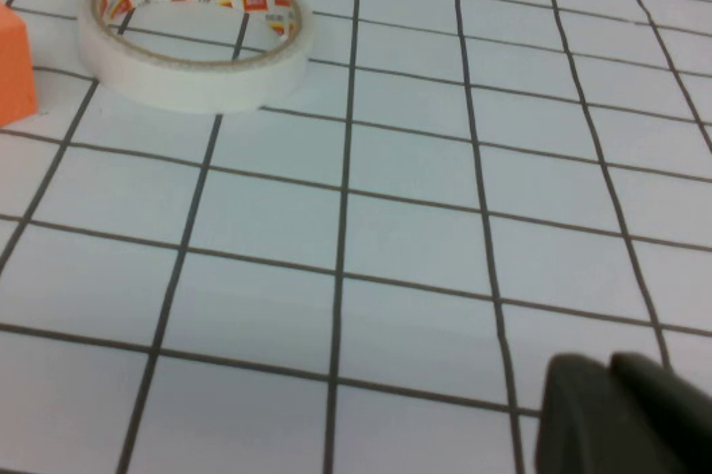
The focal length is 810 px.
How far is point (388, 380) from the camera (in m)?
0.228
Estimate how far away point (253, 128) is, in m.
0.309
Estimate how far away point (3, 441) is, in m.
0.198
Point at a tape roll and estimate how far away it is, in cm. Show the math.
Position in the image: (156, 80)
Opposite edges: (80, 35), (314, 35)
Size in pixels = 314 − 80 = 234 px
Physical size ≈ 9.3 cm
Depth = focal length × physical size ÷ size in pixels = 810 × 9.3 ÷ 234 = 32.2 cm
